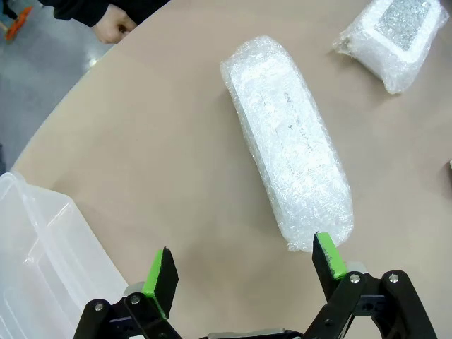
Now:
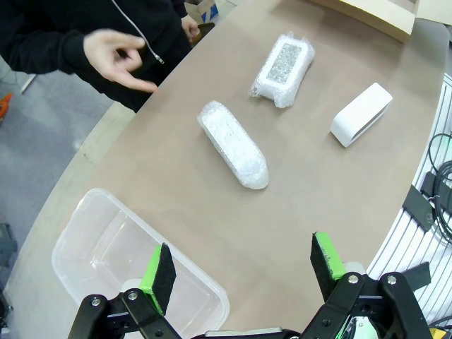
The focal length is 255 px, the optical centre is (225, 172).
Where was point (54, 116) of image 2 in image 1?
[69, 33]
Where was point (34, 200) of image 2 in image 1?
[31, 123]
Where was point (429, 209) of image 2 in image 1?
out of view
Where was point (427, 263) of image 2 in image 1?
out of view
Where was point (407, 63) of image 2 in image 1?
out of view
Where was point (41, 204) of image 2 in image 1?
[37, 128]
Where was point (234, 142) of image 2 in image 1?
[296, 148]
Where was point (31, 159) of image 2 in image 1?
[36, 78]
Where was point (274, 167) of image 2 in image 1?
hidden
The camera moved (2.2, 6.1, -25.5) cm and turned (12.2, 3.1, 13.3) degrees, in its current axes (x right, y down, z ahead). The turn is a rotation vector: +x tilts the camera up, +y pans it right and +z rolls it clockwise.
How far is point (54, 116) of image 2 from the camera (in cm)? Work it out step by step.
Same point in image 1: (69, 33)
Lens distortion: too large to triangulate
Depth by eye ≈ 187.2 cm
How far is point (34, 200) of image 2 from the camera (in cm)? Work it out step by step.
Same point in image 1: (31, 123)
Lens distortion: too large to triangulate
Depth by eye ≈ 169.0 cm
